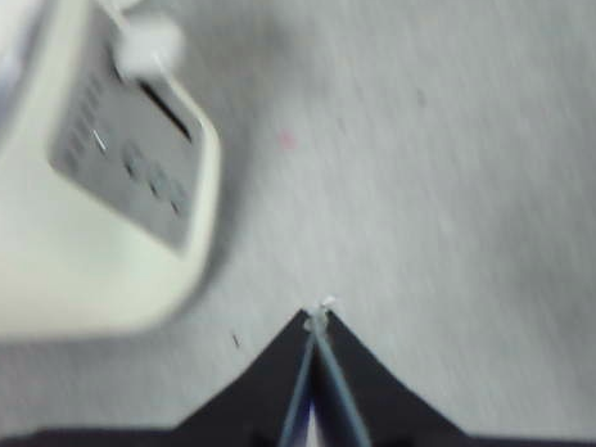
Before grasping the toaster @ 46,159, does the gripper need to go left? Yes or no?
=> Yes.
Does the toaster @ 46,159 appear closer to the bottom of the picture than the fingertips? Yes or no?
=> No.
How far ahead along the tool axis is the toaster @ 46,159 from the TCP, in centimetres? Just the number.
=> 9.6
